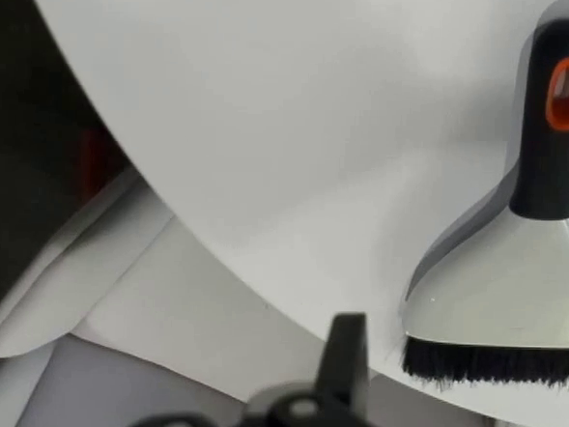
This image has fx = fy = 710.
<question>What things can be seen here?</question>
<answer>A brush, a white tabletop, part of a gripper</answer>
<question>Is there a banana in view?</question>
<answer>No, there isn't</answer>
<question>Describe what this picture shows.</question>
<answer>A brush with a black handle and dark bristles lies on a white, round-edged surface, with part of a dark gripper at the bottom of the view.</answer>
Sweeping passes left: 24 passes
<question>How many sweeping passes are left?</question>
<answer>24 passes</answer>
<question>Depth of point (401, 11) from the viewer? Round it. Write numbers in words.</question>
<answer>thirty-three centimetres</answer>
